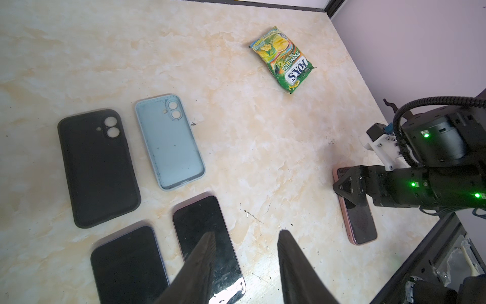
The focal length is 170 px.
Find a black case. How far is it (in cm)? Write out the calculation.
Location: (100, 174)
Edges: (87, 113), (109, 219)
Apparent size = sqrt((109 - 87)^2 + (219 - 113)^2) = 108 px
Physical size: about 15.1 cm
Depth = focal length * physical size / apparent size = 170 * 15.1 / 108 = 23.8 cm
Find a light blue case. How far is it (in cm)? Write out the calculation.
Location: (176, 158)
Edges: (154, 97), (184, 184)
Apparent size = sqrt((184 - 154)^2 + (184 - 97)^2) = 92 px
Physical size: about 15.4 cm
Depth = focal length * physical size / apparent size = 170 * 15.4 / 92 = 28.5 cm
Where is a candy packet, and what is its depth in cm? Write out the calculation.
Location: (287, 63)
Edges: (262, 36), (302, 81)
Apparent size = sqrt((302 - 262)^2 + (81 - 36)^2) = 60 px
Physical size: about 14.1 cm
Depth = focal length * physical size / apparent size = 170 * 14.1 / 60 = 40.0 cm
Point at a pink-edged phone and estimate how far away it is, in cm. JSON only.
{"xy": [357, 215], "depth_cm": 36.1}
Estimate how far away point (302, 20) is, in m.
0.54
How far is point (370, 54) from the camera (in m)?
0.59
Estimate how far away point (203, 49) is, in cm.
37.3
